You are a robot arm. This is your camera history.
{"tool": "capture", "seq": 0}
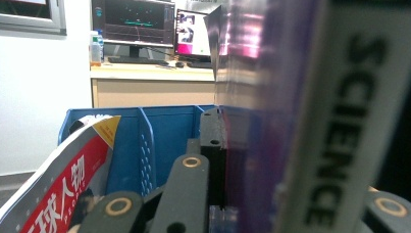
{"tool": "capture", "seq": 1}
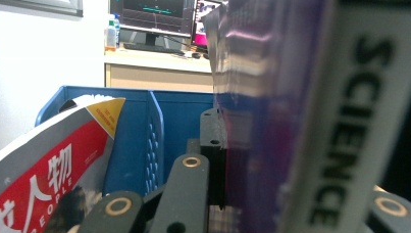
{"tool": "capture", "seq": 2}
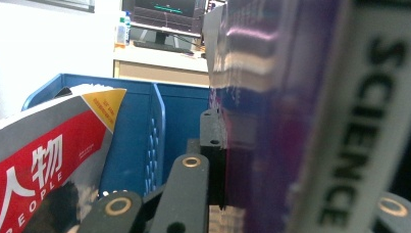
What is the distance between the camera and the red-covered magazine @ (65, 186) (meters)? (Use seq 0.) Roughly 0.177 m.
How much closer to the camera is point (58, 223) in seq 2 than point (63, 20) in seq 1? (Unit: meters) 0.979 m.
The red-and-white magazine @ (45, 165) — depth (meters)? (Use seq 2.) Roughly 0.134 m.
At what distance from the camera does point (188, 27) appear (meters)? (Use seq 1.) Roughly 1.744 m.
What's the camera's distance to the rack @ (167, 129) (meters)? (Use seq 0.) Roughly 0.324 m.
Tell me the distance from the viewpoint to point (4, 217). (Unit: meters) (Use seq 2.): Roughly 0.106 m.
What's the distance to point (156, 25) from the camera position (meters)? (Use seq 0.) Roughly 1.738 m.
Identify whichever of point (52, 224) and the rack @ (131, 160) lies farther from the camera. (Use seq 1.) The rack @ (131, 160).
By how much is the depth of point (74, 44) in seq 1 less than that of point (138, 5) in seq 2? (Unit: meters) 0.385 m.
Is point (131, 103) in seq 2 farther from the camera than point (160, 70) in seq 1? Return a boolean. False
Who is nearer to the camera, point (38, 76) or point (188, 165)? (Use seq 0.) Point (188, 165).
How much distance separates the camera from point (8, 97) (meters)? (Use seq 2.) Roughly 1.203 m.
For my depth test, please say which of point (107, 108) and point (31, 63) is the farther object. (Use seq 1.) Point (31, 63).
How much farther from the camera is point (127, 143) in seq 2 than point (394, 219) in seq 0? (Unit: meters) 0.184 m.
